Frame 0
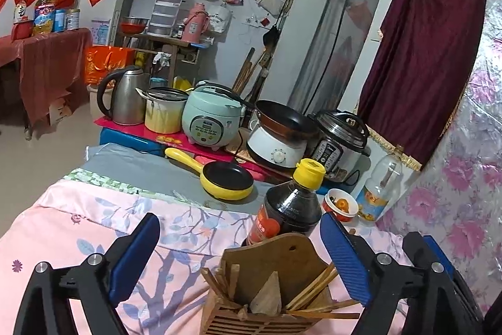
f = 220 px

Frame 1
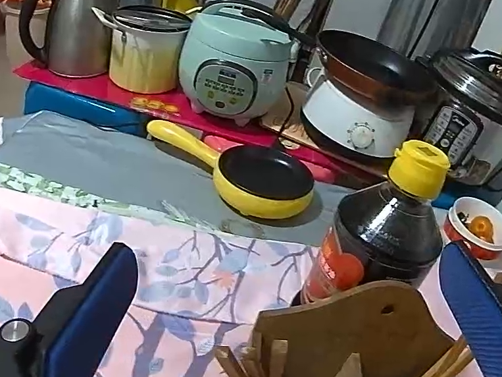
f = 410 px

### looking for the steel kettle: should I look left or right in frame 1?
left

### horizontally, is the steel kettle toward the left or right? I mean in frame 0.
left

